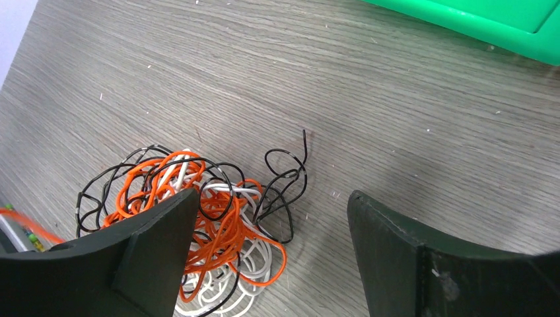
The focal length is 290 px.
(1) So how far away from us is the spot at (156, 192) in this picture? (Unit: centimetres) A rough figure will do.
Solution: 16 cm
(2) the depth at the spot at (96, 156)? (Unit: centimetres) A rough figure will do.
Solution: 28 cm
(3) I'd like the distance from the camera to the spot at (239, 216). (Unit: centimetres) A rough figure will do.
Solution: 16 cm
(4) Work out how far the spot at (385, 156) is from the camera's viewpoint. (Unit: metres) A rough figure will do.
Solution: 0.17 m
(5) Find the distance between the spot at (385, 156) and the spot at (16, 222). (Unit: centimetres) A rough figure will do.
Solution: 40 cm
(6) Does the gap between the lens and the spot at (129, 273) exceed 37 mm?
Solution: yes
